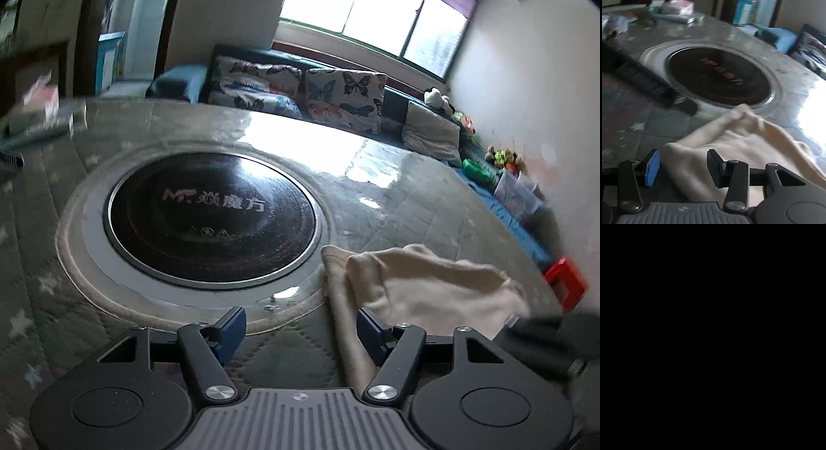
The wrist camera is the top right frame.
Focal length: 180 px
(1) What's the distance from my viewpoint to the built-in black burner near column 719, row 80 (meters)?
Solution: About 0.362 m.
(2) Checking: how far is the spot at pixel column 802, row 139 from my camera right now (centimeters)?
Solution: Looks like 28.5 cm.
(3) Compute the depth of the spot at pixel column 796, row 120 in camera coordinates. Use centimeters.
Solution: Looks like 32.2 cm.
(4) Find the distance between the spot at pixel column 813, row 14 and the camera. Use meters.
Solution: Around 1.658 m.
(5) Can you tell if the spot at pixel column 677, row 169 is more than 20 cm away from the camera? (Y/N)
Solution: N
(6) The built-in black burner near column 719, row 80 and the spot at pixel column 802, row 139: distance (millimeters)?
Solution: The distance is about 198 mm.
